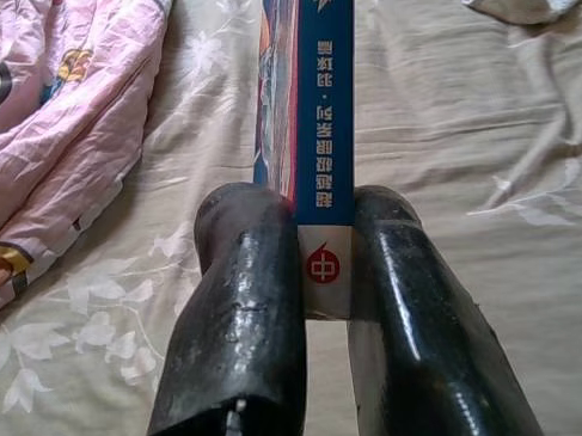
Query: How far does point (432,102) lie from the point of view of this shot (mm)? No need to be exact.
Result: 480 mm
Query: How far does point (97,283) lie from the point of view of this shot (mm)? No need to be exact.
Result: 382 mm
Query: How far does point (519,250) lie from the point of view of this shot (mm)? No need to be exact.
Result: 372 mm
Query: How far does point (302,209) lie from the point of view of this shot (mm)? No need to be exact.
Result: 86 mm
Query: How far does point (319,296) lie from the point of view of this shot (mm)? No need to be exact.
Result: 86 mm
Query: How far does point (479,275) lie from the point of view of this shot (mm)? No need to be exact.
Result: 364 mm
